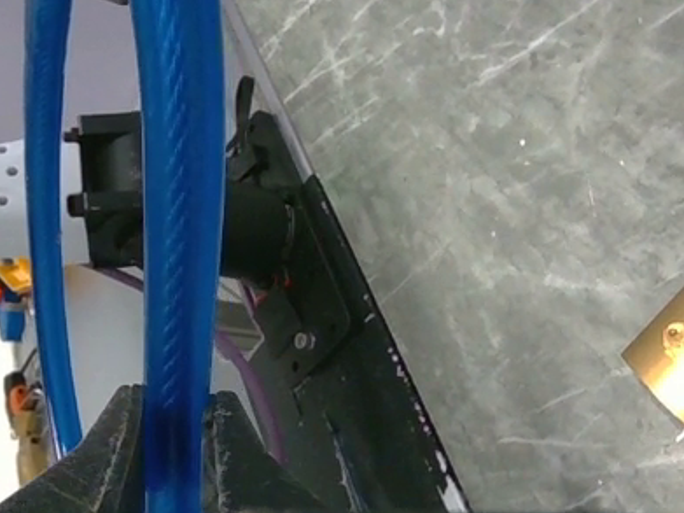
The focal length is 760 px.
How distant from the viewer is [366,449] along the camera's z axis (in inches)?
16.65

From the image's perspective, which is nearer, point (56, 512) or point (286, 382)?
point (56, 512)

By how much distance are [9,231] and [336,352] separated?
0.654ft

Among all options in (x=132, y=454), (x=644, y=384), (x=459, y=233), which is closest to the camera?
(x=132, y=454)

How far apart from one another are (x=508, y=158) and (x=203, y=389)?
286 millimetres

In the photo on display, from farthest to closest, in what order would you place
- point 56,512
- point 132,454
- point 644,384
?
point 644,384 > point 132,454 > point 56,512

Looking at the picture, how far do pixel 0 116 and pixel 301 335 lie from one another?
43.1 centimetres

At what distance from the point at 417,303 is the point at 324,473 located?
115 mm

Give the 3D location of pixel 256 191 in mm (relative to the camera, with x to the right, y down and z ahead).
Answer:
(-56, -41, 487)

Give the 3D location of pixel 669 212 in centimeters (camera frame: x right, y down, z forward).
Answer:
(12.5, -1.6, 32.2)

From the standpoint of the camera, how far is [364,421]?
42.7 cm

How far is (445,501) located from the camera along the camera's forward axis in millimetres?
378

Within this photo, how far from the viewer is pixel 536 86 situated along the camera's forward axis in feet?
1.257

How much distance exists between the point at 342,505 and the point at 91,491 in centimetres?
36.0

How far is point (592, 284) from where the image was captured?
0.341m

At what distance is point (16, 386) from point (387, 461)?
634mm

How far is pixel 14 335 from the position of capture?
0.937 metres

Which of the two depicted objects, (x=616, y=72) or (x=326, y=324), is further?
(x=326, y=324)

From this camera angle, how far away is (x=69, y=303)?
2.695 feet

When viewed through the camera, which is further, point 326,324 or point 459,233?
point 326,324

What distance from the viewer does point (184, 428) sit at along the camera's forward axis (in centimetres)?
12.6

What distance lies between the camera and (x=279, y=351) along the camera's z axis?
490 millimetres

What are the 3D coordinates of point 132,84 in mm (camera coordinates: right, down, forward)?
(-206, -168, 730)
